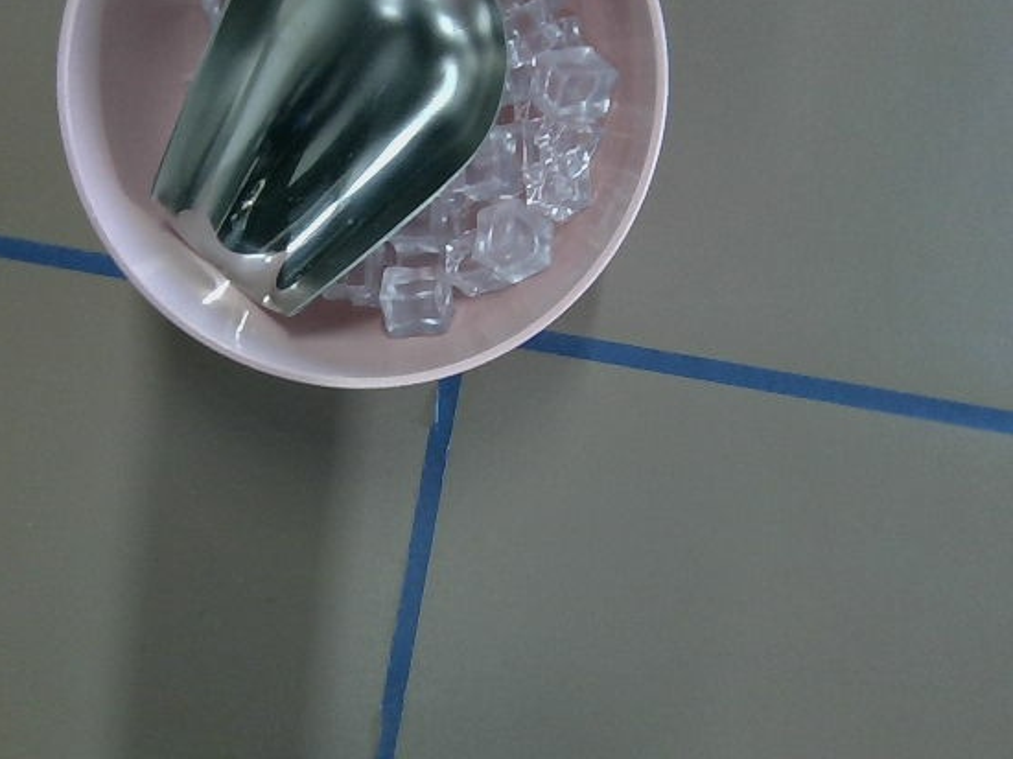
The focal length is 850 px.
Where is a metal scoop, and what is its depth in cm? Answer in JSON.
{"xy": [343, 94], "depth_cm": 28.1}
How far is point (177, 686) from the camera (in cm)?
39.5
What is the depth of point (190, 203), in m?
0.309
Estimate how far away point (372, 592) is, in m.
0.387
